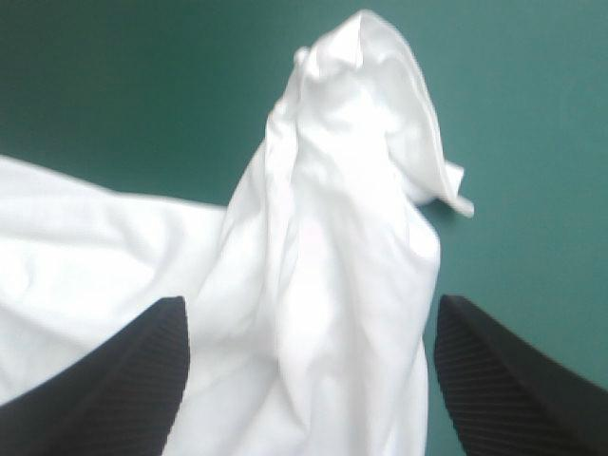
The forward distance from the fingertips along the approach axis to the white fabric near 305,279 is 6.1 inches.
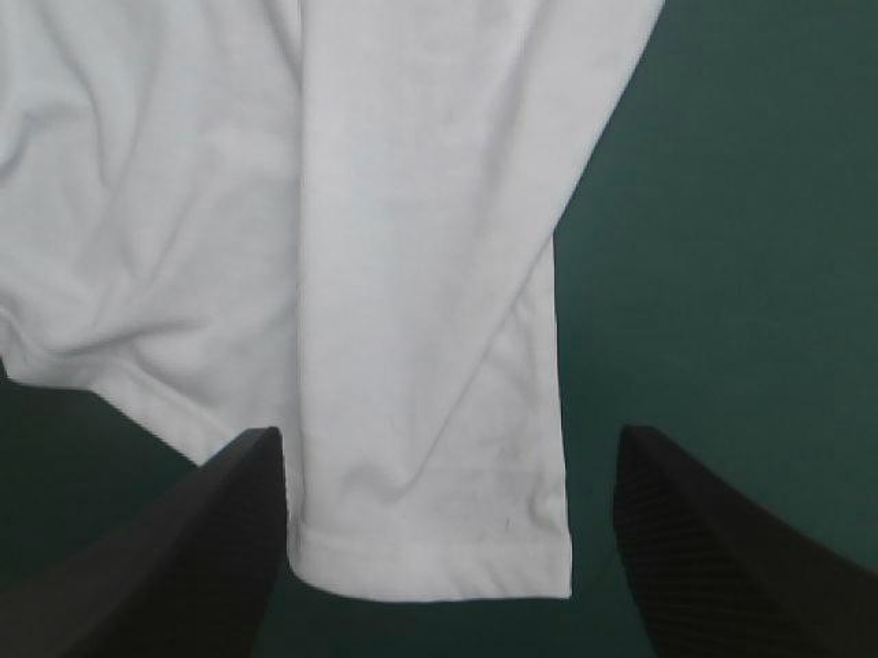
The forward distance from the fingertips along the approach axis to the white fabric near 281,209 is 7.4 inches.
